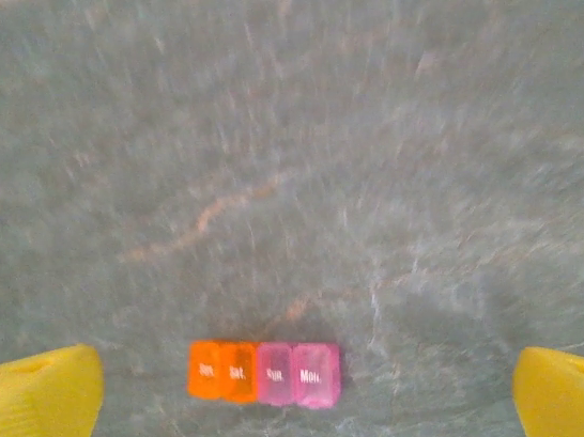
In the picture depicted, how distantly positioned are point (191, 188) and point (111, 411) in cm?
20.9

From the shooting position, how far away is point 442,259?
0.279m

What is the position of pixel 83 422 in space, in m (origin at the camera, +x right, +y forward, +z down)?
(-0.044, 0.090, 0.043)

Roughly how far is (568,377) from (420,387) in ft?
0.713

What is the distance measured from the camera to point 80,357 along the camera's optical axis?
8.8cm

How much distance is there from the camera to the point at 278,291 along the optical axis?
12.81 inches

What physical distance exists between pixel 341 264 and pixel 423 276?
59 mm

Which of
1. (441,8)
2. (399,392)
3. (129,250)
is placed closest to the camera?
(399,392)

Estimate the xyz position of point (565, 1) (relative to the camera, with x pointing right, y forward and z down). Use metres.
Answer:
(0.184, 0.269, -0.146)

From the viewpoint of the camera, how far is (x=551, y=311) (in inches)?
9.78

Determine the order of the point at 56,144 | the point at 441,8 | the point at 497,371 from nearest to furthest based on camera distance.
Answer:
1. the point at 497,371
2. the point at 441,8
3. the point at 56,144

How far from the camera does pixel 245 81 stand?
1.205 ft

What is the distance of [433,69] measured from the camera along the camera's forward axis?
0.982ft

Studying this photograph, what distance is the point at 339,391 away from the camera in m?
0.292

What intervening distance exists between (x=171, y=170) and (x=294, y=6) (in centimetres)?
18.2

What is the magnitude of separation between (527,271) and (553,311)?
0.027 m

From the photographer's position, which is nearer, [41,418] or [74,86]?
[41,418]

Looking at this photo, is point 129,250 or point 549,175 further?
point 129,250

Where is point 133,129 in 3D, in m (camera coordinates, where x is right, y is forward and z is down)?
(-0.156, 0.414, -0.088)

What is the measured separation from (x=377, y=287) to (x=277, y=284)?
7.8 cm

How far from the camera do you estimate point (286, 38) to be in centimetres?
35.6

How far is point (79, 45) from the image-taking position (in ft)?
1.536

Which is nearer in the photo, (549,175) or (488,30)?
(549,175)
